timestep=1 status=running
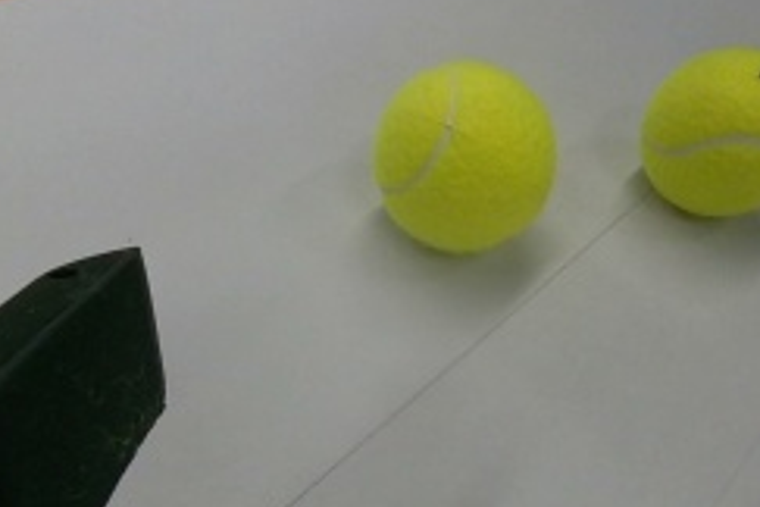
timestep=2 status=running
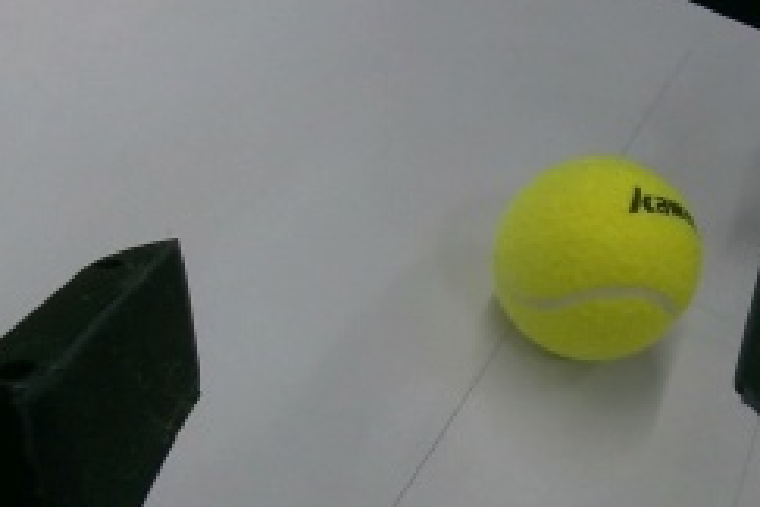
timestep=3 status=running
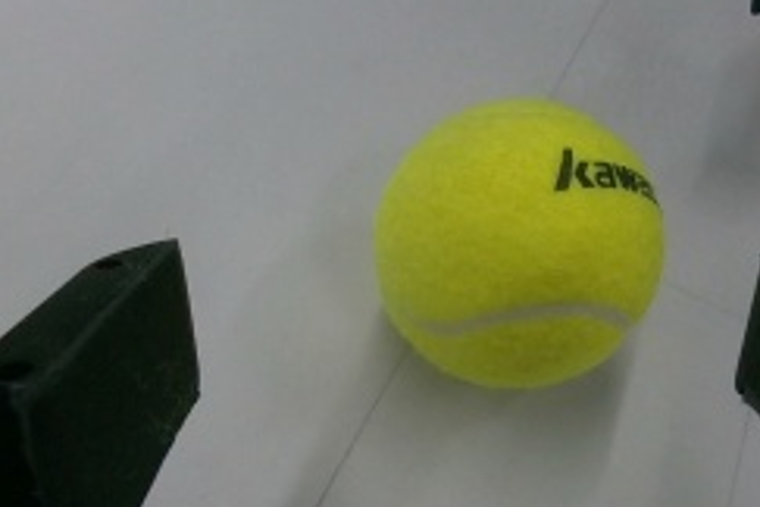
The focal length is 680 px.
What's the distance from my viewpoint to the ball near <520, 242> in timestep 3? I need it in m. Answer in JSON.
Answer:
{"answer_m": 0.129}
